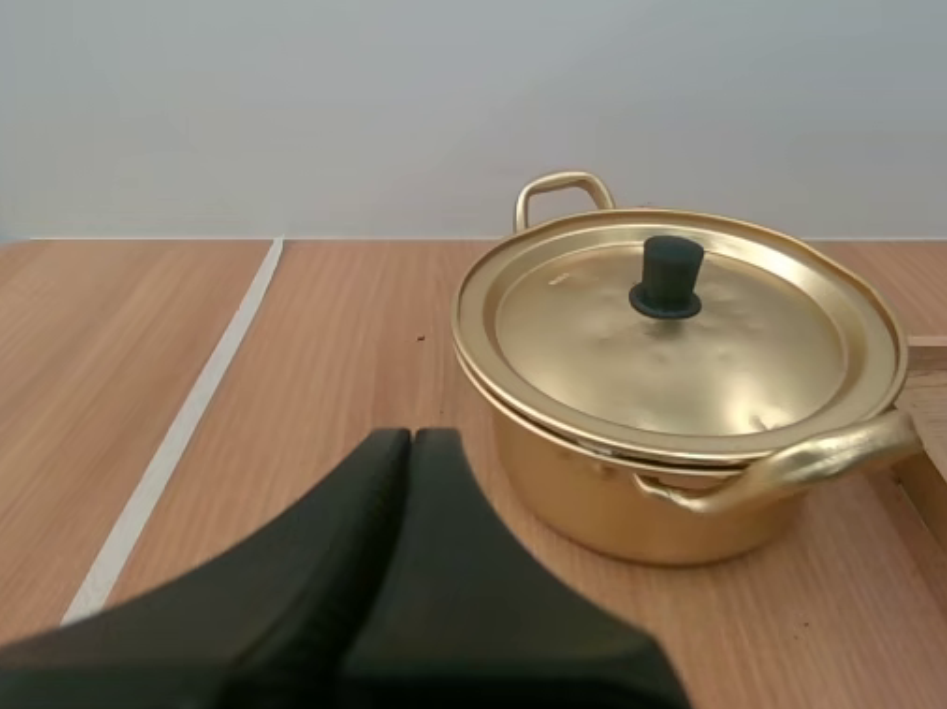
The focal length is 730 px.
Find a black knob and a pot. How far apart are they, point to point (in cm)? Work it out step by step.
Black knob: pixel (670, 275), depth ≈ 26.9 cm
Pot: pixel (629, 507), depth ≈ 24.5 cm
Difference in the image plane ≈ 8.1 cm
Depth difference = 26.9 − 24.5 = 2.4 cm
Straight-line distance = √(difference in the image plane² + depth difference²) = √(8.1² + 2.4²) = 8.4 cm
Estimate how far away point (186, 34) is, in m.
0.43
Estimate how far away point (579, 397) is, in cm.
24.8
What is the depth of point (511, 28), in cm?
42.4
